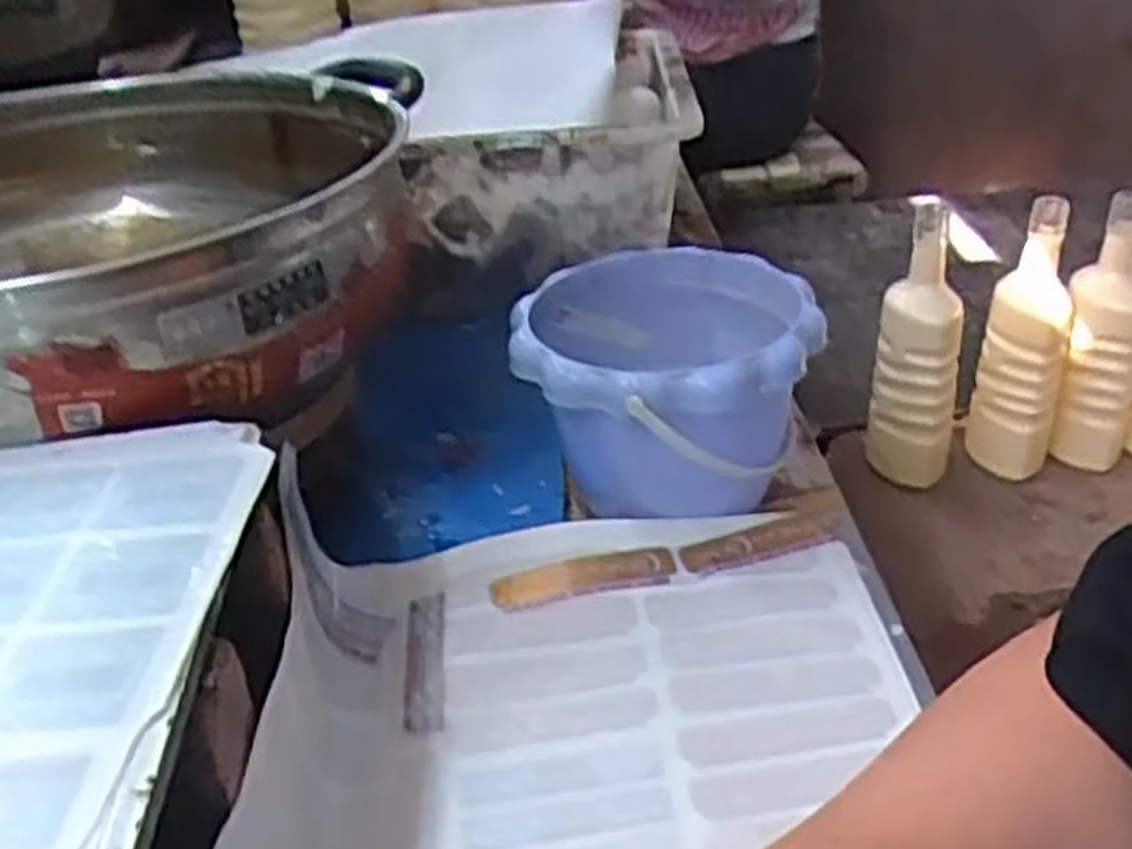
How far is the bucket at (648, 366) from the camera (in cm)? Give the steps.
Edge pixels: (508, 342), (826, 342)
Physical size ≈ 16.5 cm
Size in pixels = 826 - 508 = 318 px
Focal length ≈ 1160 px
Distance from the camera = focal length · physical size / size in pixels = 1160 · 16.5 / 318 = 60.2 cm
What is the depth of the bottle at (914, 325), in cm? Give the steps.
Edge pixels: (937, 196), (902, 487)
Physical size ≈ 27.3 cm
Size in pixels = √((937 - 902)² + (487 - 196)²) = 293 px
Distance from the camera = focal length · physical size / size in pixels = 1160 · 27.3 / 293 = 108.1 cm
